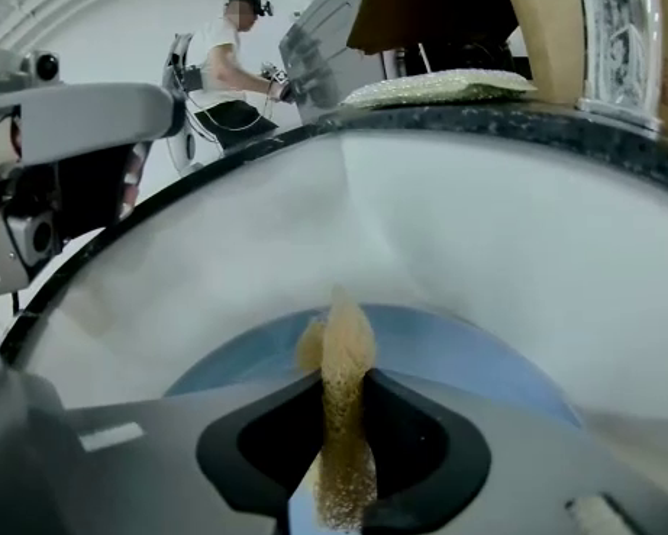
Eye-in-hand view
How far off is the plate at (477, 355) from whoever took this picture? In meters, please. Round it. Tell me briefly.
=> Looks like 0.12 m.
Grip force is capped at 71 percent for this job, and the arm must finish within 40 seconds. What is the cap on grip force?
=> Grip force is capped at 71 percent.
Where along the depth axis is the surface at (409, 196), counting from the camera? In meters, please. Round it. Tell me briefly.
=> Looks like 0.15 m.
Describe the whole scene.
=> A gripper holds a porous tan item inside a white basin with a dark speckled rim, and a blue round object lies below it. Part of another mechanical device shows at the left. In the background, a person in a white shirt is seated, and some brown and clear items are near the rim at the top right.
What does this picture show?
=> A gripper with black fingertips pinches a yellowish, sponge-like piece over a blue round object in a white basin.
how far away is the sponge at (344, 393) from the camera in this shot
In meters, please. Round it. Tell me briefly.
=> 0.09 m from the camera.
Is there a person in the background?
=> Yes, there is.
